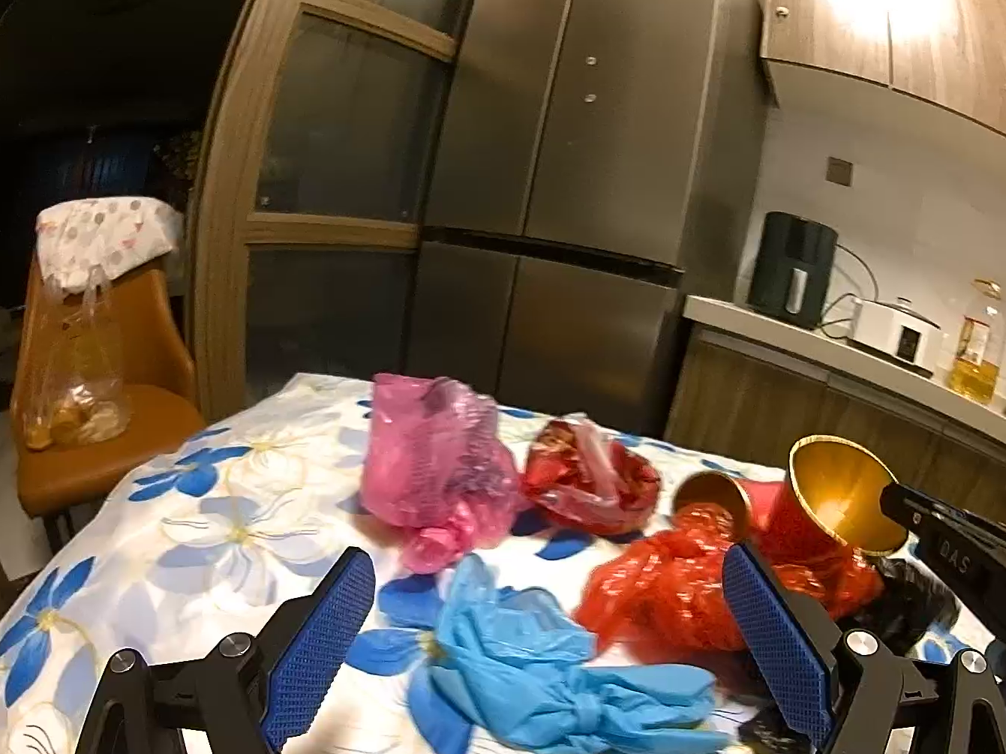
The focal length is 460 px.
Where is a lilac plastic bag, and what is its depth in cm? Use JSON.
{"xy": [439, 476], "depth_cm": 23.8}
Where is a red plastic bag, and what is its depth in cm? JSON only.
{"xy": [593, 486], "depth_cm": 28.8}
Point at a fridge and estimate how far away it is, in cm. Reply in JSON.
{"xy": [602, 137], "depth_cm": 80.3}
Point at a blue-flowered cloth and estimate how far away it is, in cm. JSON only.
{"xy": [239, 506], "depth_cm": 23.1}
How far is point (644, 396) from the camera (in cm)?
91.3
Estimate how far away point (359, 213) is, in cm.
104.6
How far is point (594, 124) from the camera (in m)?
0.802
